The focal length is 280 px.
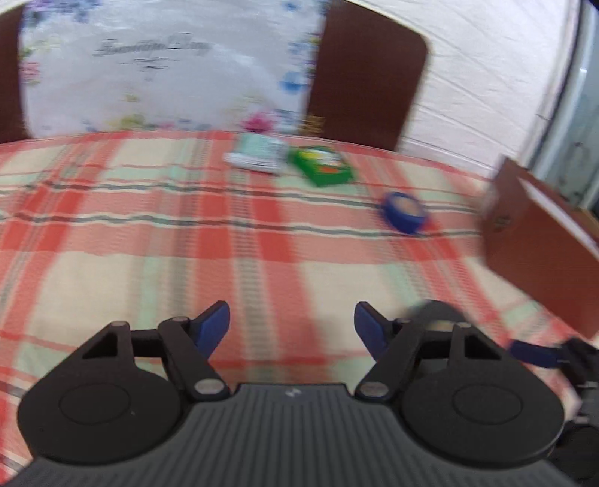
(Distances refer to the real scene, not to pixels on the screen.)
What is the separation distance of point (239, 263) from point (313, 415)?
0.492 feet

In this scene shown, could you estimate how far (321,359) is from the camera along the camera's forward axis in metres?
0.155

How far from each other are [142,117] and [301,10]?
26.8cm

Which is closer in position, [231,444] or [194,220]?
[231,444]

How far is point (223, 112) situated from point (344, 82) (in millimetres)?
184

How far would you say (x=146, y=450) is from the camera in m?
0.038

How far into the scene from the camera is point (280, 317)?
170mm

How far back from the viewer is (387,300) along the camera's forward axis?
0.664ft

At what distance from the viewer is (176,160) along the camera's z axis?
0.274m

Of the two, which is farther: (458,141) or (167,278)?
(458,141)

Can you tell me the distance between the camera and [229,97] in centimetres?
34.8

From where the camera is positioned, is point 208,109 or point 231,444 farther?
point 208,109

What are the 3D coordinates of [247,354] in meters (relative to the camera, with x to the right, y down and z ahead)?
(-0.025, 0.063, 0.146)

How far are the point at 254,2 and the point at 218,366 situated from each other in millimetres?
398

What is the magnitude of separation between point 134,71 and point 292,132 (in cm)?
25.5

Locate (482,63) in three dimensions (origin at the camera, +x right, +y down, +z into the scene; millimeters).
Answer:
(387, -360, 380)

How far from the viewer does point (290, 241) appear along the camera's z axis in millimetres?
226

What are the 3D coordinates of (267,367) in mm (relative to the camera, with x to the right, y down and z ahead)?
(-14, 70, 143)

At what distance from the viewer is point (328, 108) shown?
39.1 cm

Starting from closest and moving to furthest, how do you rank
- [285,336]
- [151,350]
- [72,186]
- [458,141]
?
1. [151,350]
2. [285,336]
3. [72,186]
4. [458,141]

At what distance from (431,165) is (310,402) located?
1.592 ft

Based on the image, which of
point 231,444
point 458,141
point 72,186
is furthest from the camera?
point 458,141

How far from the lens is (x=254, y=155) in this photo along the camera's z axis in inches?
10.93
